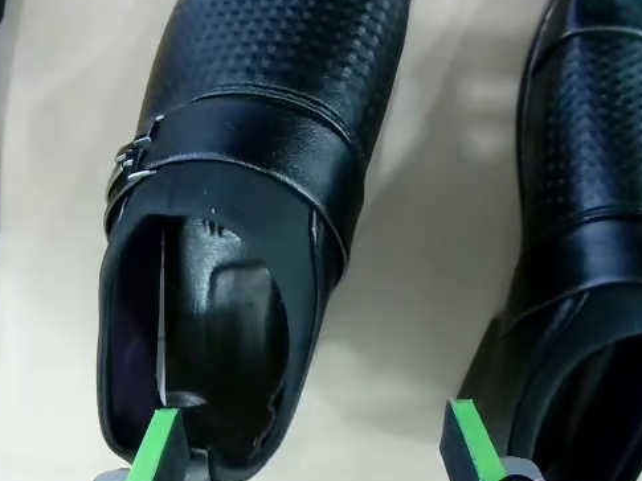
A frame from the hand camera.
what is distance of the buckled shoe seen at x=244, y=189 to the camera
No need to be exact.
120 mm.
how far away is the point at x=543, y=62 from the camera in this shot
No need to be exact.
172 mm.
What's the camera depth reading for the point at x=114, y=110? No need to be exact.
204 mm.
From where this photo was taken, how far away is the point at x=261, y=206? No need to be exact.
120 mm.
Distance of the point at x=232, y=197 from the lens? No need to be exact.
118 mm.
Estimate how far from the lens the point at x=413, y=78 is. No need to be exact.
195 mm.
From where this photo was taken, how far away is the point at x=269, y=126? No need to be exact.
131 mm.
